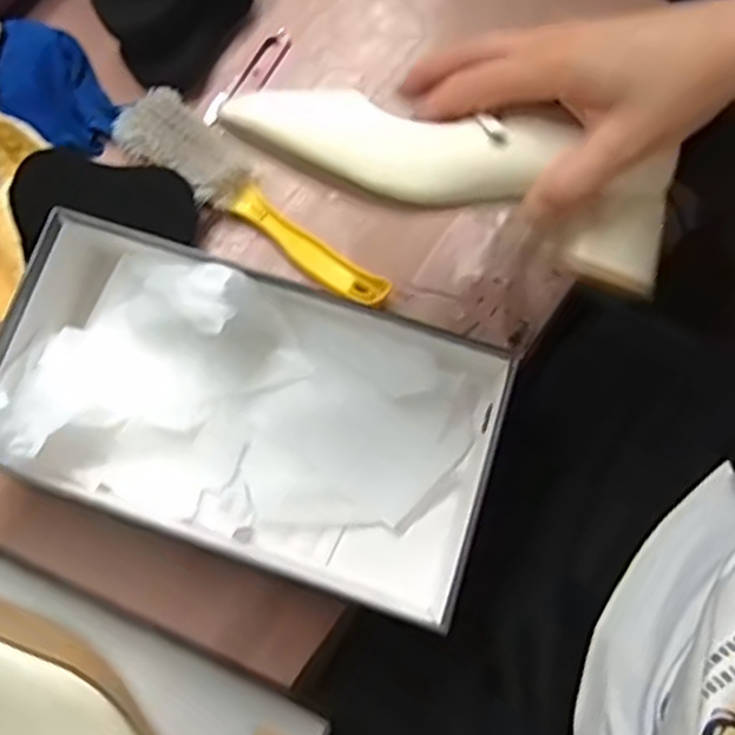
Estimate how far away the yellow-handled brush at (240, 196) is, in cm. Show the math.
Edge pixels: (132, 102), (376, 306)
Real size across the view ≈ 22.6 cm
Size in pixels = √((376 - 132)² + (306 - 102)²) = 318 px
Focal length ≈ 790 px
Distance = focal length × real size / size in pixels = 790 × 22.6 / 318 = 56.1 cm
